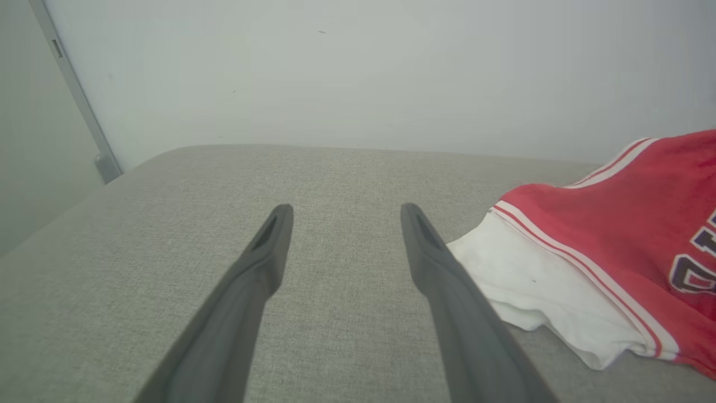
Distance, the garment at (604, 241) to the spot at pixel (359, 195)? About 23.2 centimeters, straight-line.
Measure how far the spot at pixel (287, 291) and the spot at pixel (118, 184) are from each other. That's roughly 32.9 centimeters.
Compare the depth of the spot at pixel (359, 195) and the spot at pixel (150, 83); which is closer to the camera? The spot at pixel (359, 195), by the look of it.
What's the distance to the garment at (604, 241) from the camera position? Close to 22.5 centimeters.
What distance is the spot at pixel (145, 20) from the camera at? Approximately 55.1 centimeters.
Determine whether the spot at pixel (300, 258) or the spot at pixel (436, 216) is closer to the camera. The spot at pixel (300, 258) is nearer.
